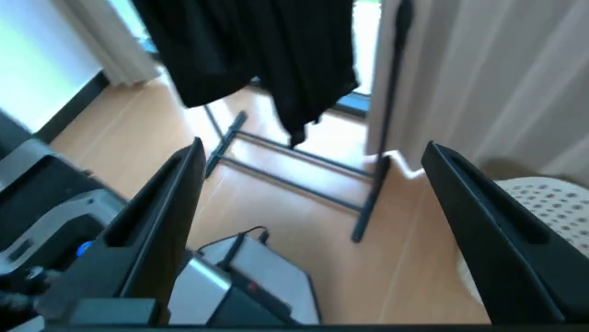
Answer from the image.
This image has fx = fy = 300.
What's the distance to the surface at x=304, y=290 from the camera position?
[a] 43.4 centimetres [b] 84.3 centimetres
[b]
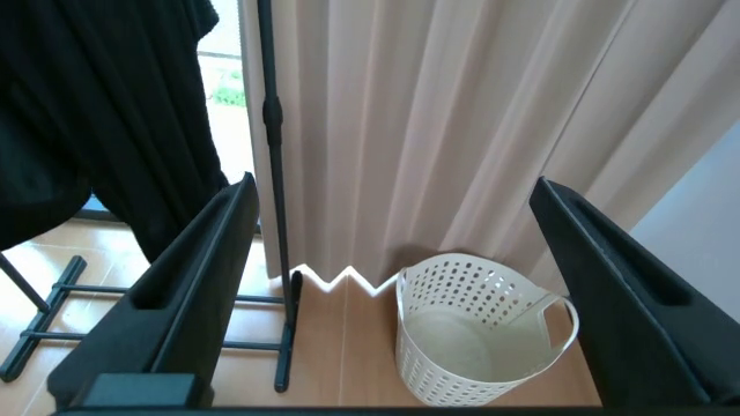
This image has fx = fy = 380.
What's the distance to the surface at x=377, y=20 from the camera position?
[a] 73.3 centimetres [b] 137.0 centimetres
[a]
